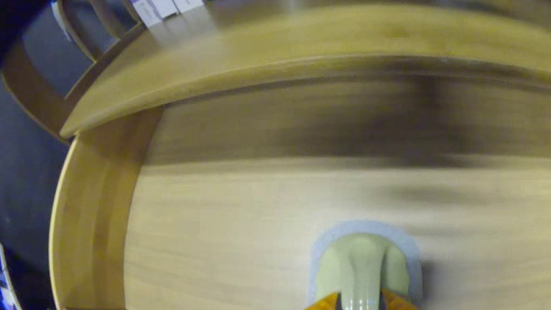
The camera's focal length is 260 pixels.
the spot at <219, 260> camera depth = 7.6 inches.
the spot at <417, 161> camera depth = 7.0 inches.
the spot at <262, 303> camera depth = 6.4 inches.
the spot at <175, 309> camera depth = 7.3 inches.
